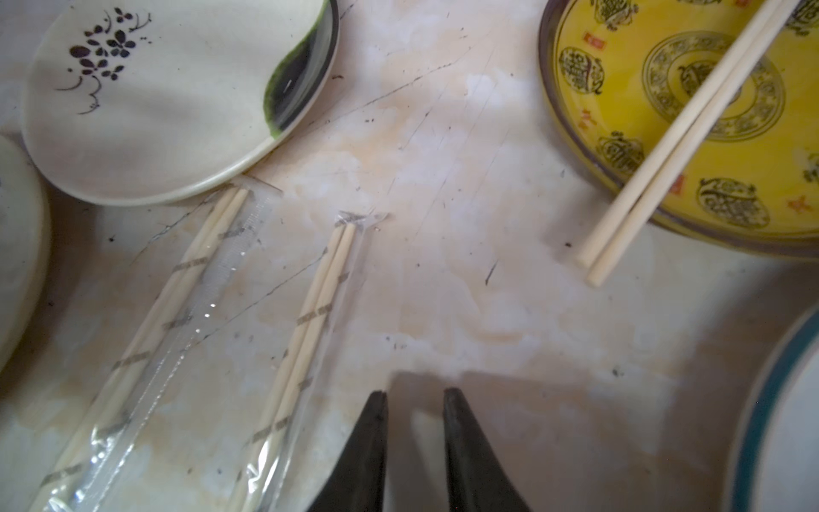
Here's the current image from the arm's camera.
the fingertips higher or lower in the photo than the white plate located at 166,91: Lower.
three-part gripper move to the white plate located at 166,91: 13.1 centimeters to the left; 9.1 centimeters up; 10.5 centimeters forward.
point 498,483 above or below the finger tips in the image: Below.
